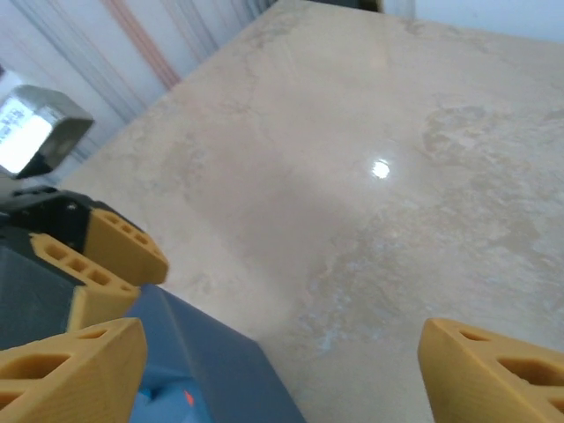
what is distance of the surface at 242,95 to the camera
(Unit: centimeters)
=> It's about 54.7cm away.
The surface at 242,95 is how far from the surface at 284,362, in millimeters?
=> About 405mm, straight-line.
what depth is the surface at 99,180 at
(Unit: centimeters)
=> It's about 56.7cm away.
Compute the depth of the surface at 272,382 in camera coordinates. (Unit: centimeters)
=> Depth: 25.8cm.
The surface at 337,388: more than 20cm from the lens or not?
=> yes
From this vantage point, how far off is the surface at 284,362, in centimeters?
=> About 29.4cm.
